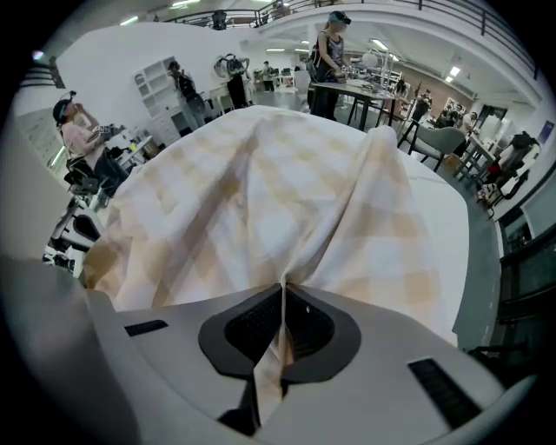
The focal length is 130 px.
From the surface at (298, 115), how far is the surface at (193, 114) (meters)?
They're about 3.17 m apart.
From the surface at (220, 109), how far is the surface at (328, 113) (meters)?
They're about 2.78 m apart.
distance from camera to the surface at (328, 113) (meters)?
1.45 m.
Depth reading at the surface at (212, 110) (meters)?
I'd estimate 2.35 m.
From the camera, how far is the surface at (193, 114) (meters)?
Maybe 1.92 m.
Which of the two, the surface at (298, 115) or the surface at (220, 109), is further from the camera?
The surface at (220, 109) lies farther out.
